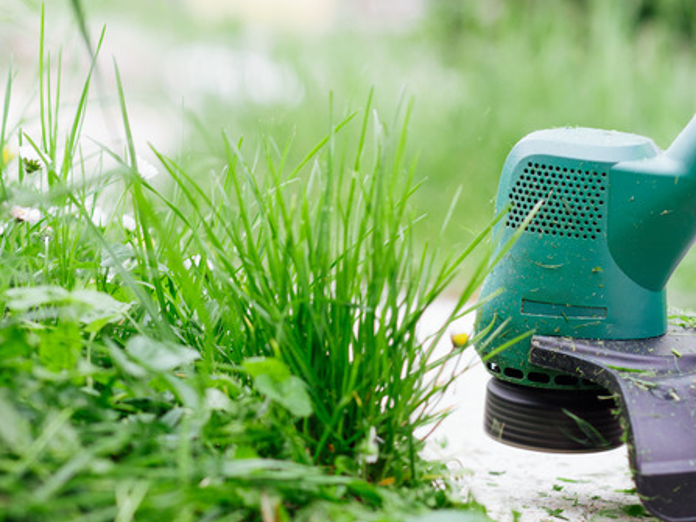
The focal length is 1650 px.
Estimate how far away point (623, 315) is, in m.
0.993
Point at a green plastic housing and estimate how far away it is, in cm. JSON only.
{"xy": [617, 220], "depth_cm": 98.7}
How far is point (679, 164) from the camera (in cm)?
97.8
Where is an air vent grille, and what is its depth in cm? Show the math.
Location: (559, 201)
Endpoints: (509, 198), (603, 204)
Size in the image = sqrt((603 - 509)^2 + (204 - 198)^2) = 94 px
Actual size ≈ 5.6 cm
Distance from the camera = focal length * actual size / size in the image = 1650 * 5.6 / 94 = 98.3 cm
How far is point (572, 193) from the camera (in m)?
0.993
